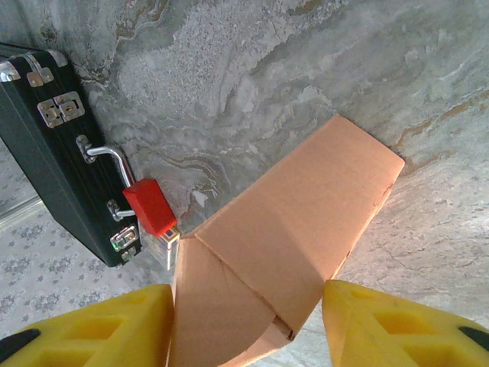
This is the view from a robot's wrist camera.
Forward distance along the gripper's pointing direction, fingertips to the box at (x=290, y=222)?
Answer: 19 mm
Horizontal alignment with the box at (x=290, y=222) requires moving which way, left or right?
Answer: right
Tell me whether the small red block at (x=149, y=206) is left or right of the end effector.
Answer: left
remaining TCP advance to the small red block at (x=149, y=206)?
Answer: 217 mm
